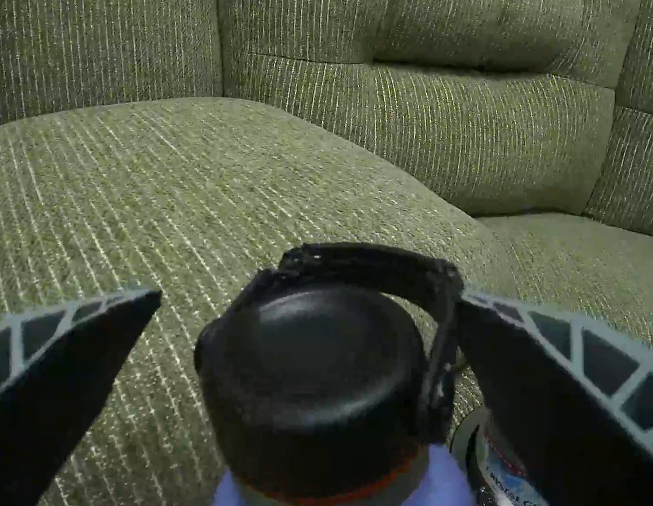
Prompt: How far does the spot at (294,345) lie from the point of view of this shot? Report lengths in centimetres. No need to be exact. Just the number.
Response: 9

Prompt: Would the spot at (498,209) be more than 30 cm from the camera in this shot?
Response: yep

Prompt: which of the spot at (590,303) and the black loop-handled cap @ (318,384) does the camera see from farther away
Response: spot at (590,303)

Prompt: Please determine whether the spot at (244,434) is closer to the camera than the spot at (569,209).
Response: yep

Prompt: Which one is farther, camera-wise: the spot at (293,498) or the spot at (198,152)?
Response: spot at (198,152)

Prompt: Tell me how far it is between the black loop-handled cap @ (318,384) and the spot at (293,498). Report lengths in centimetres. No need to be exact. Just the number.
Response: 2

